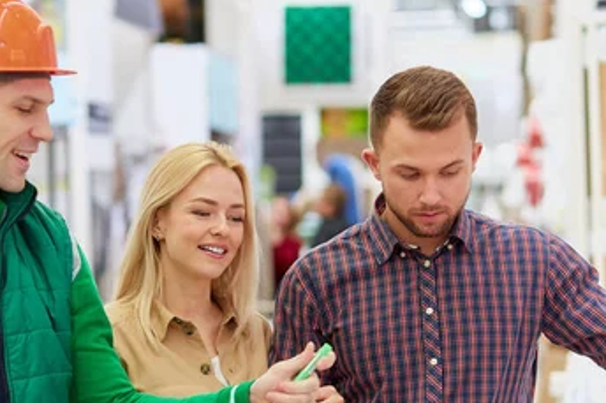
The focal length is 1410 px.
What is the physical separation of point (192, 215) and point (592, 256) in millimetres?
3871

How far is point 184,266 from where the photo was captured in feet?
9.10

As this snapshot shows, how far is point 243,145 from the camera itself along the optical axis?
12.5 metres

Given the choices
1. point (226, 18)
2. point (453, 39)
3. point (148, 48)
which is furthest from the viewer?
point (453, 39)

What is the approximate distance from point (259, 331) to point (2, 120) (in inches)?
30.2

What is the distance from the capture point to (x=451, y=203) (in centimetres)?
235

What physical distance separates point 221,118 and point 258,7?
22.3 feet

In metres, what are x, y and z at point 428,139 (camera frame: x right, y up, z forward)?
(0.21, 0.10, 2.33)

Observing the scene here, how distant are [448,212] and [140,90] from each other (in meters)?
6.97

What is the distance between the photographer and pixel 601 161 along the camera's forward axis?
623 centimetres

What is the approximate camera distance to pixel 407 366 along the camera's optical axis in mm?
2430

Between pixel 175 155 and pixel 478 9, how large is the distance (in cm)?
2772

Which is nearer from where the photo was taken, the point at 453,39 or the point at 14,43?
the point at 14,43

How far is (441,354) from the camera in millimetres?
2434

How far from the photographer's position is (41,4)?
7314 millimetres

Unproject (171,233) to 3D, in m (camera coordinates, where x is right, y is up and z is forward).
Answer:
(-0.26, -0.06, 2.77)

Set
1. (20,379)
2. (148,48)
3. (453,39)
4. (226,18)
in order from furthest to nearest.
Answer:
1. (453,39)
2. (226,18)
3. (148,48)
4. (20,379)

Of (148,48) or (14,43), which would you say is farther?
(148,48)

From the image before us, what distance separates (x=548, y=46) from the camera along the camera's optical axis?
9.26 metres

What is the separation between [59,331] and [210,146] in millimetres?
562

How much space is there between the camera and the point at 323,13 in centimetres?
1717

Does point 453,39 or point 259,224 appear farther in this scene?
point 453,39

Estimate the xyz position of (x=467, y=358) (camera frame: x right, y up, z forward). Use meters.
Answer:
(0.28, -0.27, 2.43)
